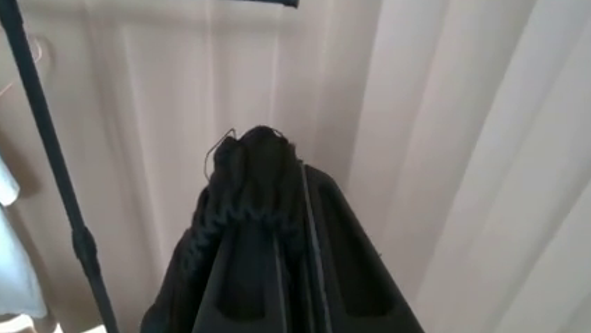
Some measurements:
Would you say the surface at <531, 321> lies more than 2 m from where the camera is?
No
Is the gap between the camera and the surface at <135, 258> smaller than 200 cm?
Yes
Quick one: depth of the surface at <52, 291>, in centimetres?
120.4 cm
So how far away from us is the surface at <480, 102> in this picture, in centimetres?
76.1 cm
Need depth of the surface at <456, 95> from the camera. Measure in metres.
0.759 m
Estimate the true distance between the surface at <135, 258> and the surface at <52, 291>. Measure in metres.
0.301 m
